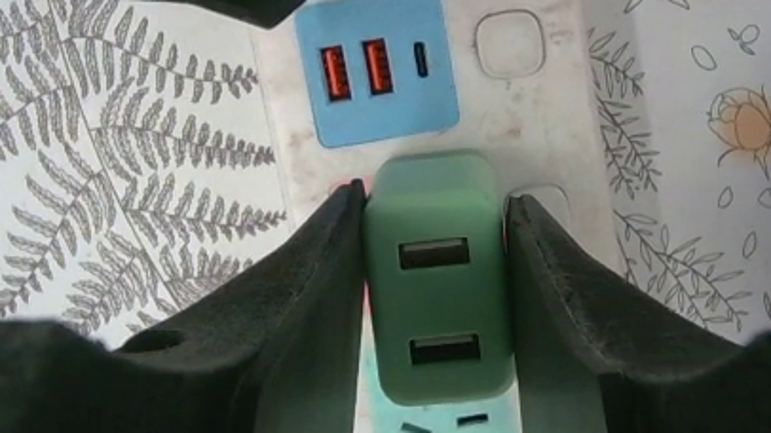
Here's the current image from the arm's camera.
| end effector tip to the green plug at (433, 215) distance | 0.017 m |
